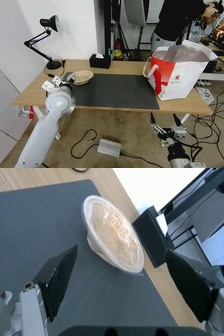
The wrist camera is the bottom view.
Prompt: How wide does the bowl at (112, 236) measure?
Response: 147 mm.

